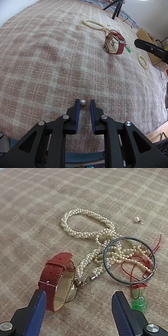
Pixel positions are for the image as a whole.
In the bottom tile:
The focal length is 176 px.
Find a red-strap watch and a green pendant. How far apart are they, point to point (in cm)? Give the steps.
Red-strap watch: at (58, 280), depth ≈ 15.8 cm
Green pendant: at (139, 303), depth ≈ 17.7 cm
Gap across the image ≈ 9.1 cm
Depth gap = 17.7 - 15.8 = 1.9 cm
Straight-line distance = √(gap across the image² + depth gap²) = √(9.1² + 1.9²) = 9.3 cm
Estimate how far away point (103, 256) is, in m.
0.217
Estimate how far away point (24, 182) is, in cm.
38.0
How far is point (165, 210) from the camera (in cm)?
27.8
